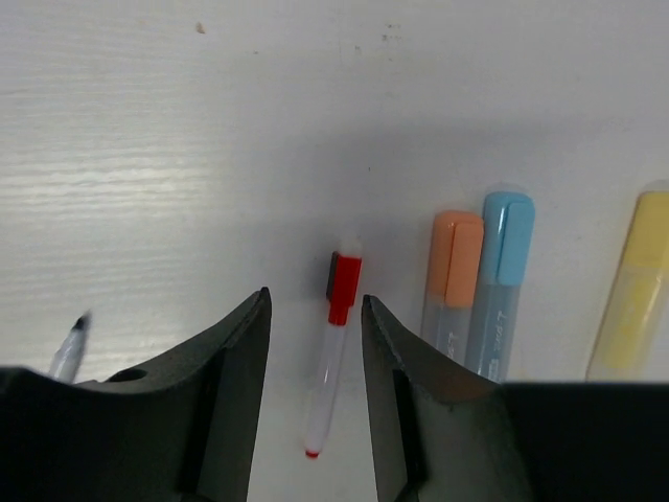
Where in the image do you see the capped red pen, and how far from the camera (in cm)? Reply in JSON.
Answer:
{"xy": [332, 356], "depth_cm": 20.3}

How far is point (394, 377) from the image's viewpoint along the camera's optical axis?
0.256ft

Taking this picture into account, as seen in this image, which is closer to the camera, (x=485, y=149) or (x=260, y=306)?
(x=260, y=306)

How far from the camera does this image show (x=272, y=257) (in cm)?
18.9

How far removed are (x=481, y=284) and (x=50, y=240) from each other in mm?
197

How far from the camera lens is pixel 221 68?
0.17m

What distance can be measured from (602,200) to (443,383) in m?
0.20

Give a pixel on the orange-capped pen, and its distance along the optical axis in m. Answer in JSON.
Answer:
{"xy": [456, 261], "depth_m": 0.194}

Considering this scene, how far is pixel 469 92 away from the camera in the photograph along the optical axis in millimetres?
194

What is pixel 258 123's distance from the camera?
17.8cm

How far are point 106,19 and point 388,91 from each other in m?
0.12

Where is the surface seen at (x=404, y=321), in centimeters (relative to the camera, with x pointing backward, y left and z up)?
(-20.8, -3.6, -3.4)

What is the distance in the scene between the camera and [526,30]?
194mm

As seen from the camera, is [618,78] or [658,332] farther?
[658,332]

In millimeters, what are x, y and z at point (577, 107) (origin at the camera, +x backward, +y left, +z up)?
(-206, -124, 74)

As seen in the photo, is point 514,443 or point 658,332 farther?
point 658,332

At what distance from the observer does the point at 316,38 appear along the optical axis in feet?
0.58

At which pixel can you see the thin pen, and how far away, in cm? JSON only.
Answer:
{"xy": [68, 354], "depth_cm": 17.8}

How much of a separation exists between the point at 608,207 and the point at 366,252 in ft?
0.45

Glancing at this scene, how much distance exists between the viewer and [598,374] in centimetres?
23.7
